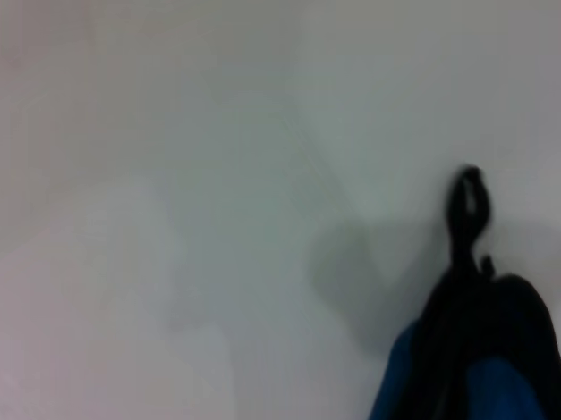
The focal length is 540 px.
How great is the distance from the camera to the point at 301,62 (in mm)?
217

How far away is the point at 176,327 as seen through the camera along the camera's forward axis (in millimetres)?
184

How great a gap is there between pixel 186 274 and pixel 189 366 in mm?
31

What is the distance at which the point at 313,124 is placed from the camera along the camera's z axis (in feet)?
0.70

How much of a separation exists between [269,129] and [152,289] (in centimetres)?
7.4

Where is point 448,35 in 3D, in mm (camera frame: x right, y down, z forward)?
(73, -76, 236)

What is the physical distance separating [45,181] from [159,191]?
0.122 ft

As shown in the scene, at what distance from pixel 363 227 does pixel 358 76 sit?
6.3 centimetres

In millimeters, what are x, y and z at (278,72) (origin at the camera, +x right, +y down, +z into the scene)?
(-1, -54, 214)

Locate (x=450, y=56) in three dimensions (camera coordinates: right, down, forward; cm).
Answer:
(7.3, -6.6, 23.4)

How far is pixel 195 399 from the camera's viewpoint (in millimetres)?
180

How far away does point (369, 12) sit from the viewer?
0.23m

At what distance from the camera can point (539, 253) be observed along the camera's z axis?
0.738 feet

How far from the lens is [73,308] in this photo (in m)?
0.18

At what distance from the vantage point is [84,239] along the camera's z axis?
7.19 inches

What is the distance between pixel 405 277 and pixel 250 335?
0.211 ft

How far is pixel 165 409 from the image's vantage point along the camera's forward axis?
177 millimetres
